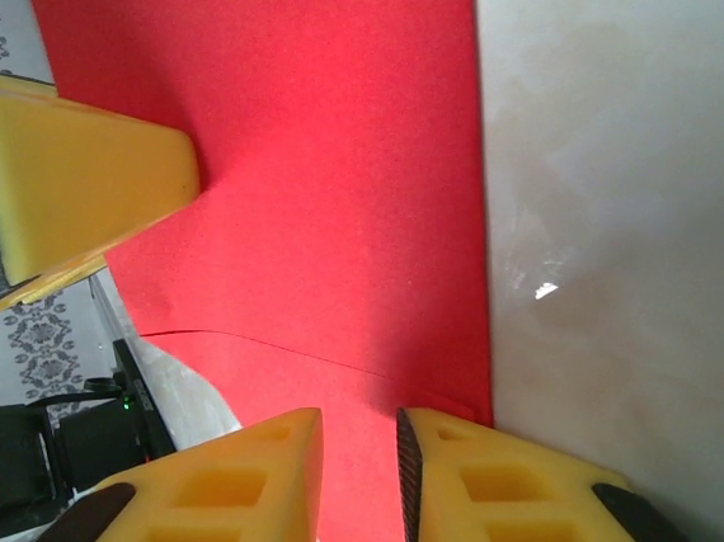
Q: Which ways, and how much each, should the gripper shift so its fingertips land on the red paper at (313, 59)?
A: Left 0.9 centimeters, up 6.3 centimeters, forward 2.6 centimeters
